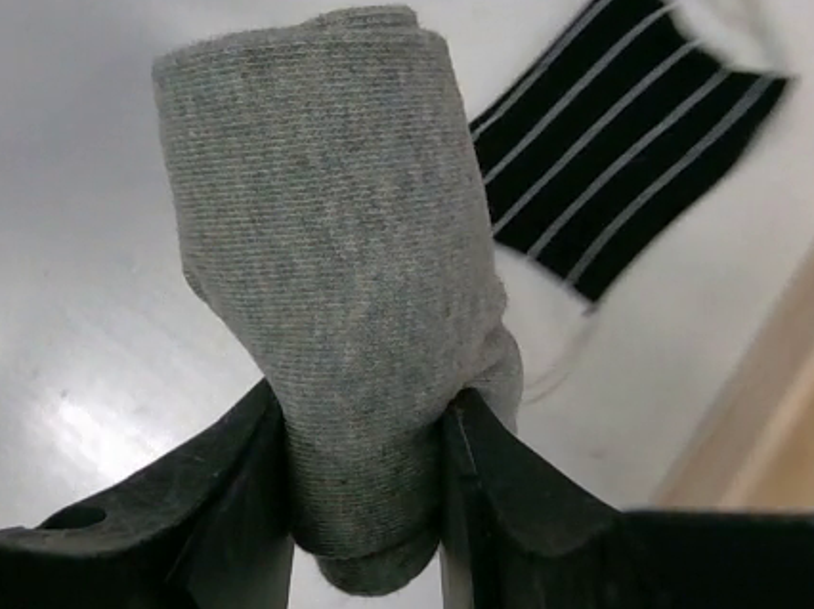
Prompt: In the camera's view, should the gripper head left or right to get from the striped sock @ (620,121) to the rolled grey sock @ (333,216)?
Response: left

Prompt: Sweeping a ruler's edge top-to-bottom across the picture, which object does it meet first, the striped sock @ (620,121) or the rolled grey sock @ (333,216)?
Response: the striped sock

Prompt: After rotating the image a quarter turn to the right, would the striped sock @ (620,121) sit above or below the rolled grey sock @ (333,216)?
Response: below

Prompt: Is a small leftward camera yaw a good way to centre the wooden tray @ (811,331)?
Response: no

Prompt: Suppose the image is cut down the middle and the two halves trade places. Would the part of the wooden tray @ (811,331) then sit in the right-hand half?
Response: no

